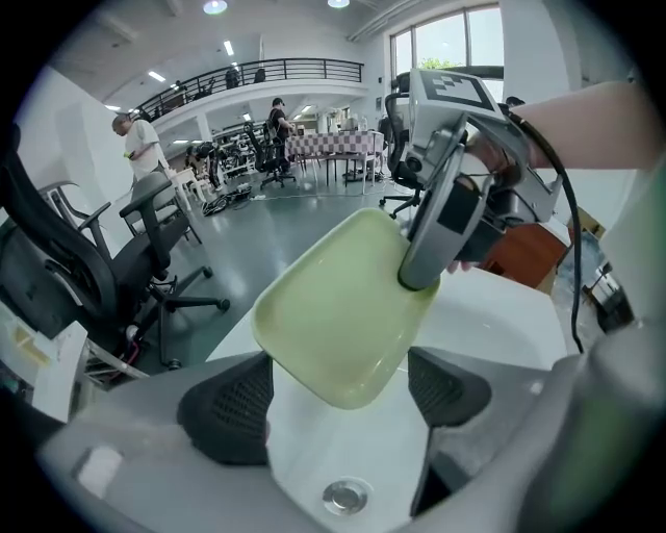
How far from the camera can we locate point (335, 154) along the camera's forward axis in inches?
66.58

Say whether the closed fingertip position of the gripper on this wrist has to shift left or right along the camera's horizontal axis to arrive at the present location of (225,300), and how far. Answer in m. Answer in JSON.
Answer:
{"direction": "left", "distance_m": 0.570}

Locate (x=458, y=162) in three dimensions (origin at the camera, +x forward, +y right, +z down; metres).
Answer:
(0.089, 0.092, -0.083)

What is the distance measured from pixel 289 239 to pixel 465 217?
1.154 m

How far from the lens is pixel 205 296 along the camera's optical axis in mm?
755

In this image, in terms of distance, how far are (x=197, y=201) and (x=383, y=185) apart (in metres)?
3.803

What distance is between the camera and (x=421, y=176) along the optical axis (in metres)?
0.135

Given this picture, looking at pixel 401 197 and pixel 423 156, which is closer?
pixel 423 156

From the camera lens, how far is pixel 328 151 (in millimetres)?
1580

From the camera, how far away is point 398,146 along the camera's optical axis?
983 millimetres

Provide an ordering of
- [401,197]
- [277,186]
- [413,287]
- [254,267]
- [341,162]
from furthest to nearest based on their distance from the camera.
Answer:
[341,162], [277,186], [401,197], [254,267], [413,287]

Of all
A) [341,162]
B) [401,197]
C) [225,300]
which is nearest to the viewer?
[225,300]

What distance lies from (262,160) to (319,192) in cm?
114.4

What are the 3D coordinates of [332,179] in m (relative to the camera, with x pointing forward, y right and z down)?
(2.346, -0.088, -1.485)

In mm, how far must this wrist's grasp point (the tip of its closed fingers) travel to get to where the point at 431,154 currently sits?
179

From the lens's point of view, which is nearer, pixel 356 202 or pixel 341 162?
pixel 356 202

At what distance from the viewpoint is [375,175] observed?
2324 millimetres

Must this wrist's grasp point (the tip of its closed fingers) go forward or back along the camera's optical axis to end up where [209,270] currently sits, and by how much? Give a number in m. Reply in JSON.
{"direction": "forward", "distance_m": 0.766}

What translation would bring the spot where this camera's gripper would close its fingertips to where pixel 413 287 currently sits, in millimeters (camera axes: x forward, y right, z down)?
(7, 52, -40)

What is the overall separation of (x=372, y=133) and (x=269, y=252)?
1535 millimetres

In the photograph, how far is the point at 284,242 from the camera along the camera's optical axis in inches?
44.11

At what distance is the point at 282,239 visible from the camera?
1.141 meters

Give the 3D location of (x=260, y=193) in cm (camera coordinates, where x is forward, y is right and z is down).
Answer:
(216.8, -120.9, -121.5)

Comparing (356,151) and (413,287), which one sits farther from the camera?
(356,151)

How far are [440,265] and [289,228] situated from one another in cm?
130.4

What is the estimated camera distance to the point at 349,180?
2248 millimetres

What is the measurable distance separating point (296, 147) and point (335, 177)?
2.850 feet
